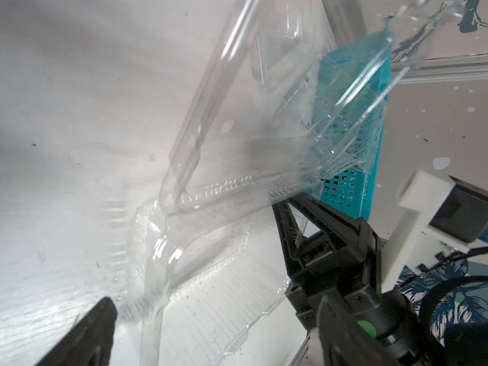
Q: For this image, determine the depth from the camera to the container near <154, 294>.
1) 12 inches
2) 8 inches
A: 2
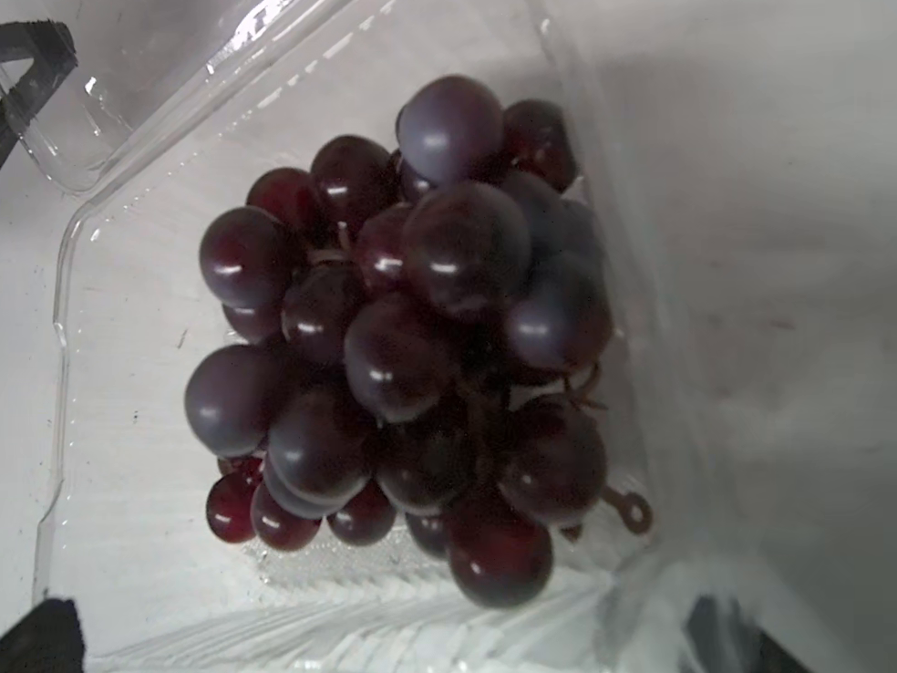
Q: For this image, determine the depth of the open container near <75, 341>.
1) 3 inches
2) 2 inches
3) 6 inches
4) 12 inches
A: 4
